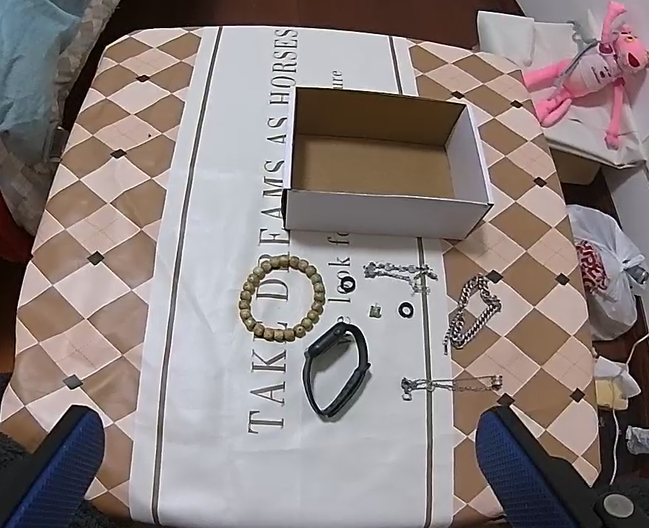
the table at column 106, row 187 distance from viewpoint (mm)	422
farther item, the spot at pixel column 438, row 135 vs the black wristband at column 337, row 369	spot at pixel column 438, row 135
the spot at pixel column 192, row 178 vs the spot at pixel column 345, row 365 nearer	spot at pixel column 345, row 365
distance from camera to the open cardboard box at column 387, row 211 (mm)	388
